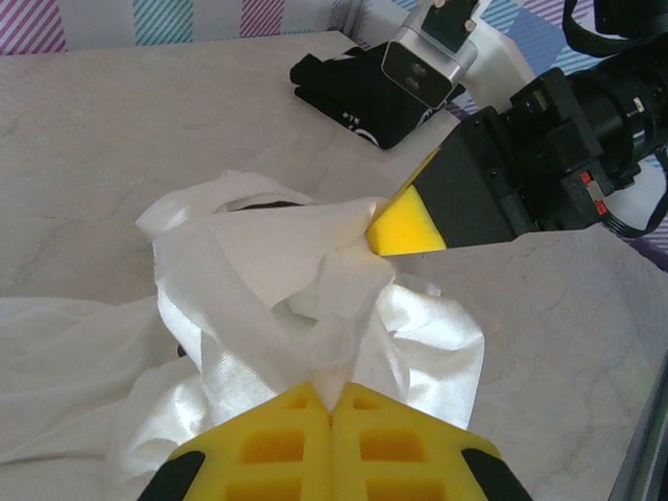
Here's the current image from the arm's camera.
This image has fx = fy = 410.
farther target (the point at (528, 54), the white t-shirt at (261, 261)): the point at (528, 54)
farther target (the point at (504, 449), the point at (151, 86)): the point at (151, 86)
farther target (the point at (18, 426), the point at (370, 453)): the point at (18, 426)
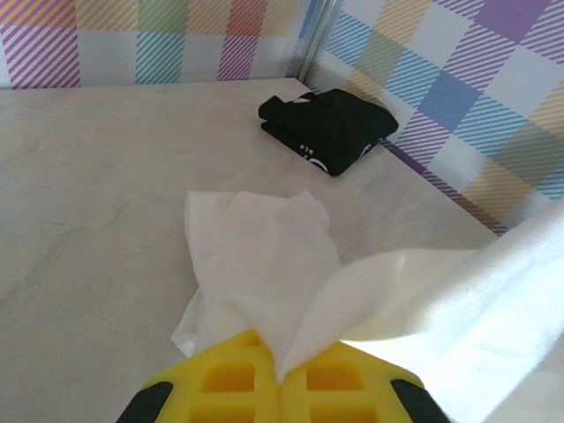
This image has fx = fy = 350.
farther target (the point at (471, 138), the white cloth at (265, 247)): the point at (471, 138)
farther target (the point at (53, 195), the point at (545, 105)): the point at (545, 105)
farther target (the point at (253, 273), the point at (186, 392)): the point at (253, 273)
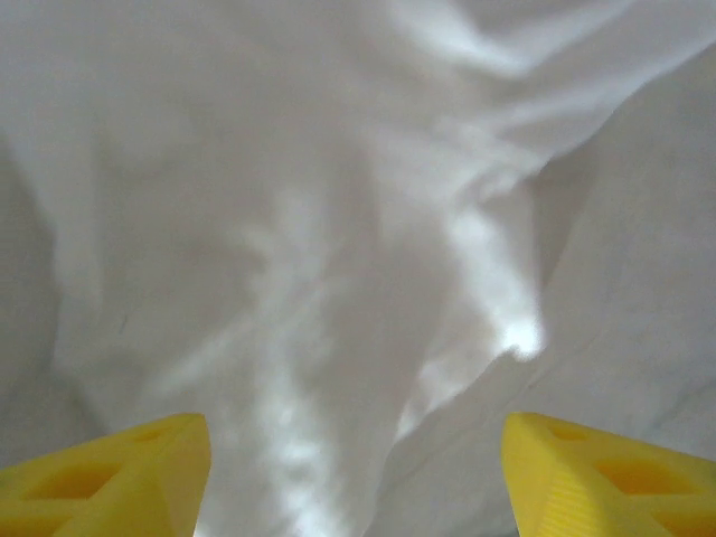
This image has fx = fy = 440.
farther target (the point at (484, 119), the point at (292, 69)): the point at (484, 119)
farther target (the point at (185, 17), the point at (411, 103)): the point at (411, 103)
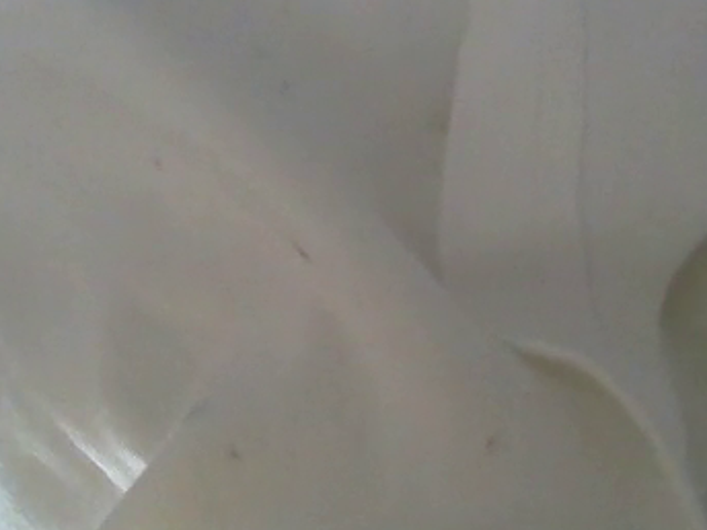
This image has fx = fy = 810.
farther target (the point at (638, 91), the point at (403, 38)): the point at (403, 38)
